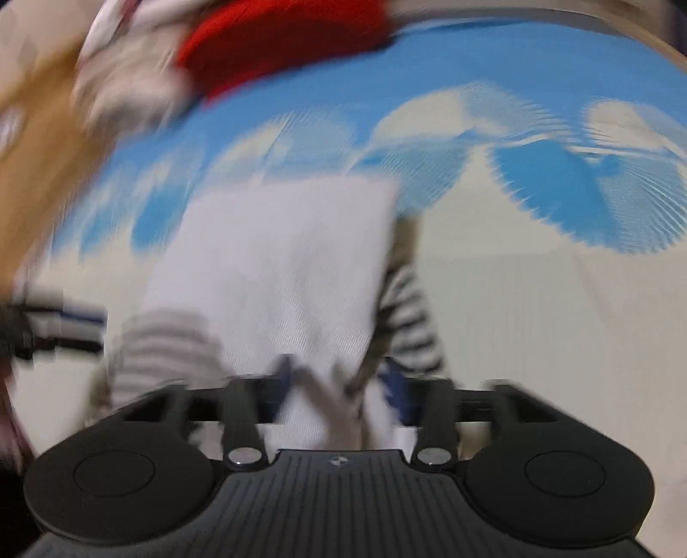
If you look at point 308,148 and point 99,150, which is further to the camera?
point 99,150

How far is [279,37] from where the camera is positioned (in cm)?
60.2

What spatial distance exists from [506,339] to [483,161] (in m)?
0.205

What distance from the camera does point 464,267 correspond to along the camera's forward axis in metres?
0.246

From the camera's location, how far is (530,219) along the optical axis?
9.70 inches

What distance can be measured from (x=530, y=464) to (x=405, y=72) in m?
0.628

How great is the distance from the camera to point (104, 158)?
3.247 feet

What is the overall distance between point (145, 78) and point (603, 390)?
1236 millimetres

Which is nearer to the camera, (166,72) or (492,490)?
(492,490)

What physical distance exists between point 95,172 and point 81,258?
69.2 centimetres

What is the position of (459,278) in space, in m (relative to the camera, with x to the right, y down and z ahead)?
(0.093, -0.009, 0.242)

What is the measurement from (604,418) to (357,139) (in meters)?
0.413

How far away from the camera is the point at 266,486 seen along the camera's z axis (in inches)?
1.91

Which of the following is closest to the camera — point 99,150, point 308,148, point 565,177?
point 565,177

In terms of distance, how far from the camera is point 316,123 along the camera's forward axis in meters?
0.469

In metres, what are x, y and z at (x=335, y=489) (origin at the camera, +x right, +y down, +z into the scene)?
(-0.001, 0.035, 0.049)

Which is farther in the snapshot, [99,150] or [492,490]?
[99,150]

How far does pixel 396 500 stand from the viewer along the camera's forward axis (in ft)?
0.150

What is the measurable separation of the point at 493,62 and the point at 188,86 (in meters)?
0.857

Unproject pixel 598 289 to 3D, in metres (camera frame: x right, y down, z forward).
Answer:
(0.201, 0.000, 0.192)

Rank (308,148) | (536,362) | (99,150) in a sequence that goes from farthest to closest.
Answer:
(99,150)
(308,148)
(536,362)

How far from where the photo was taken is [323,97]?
527 millimetres

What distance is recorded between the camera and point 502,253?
9.43 inches
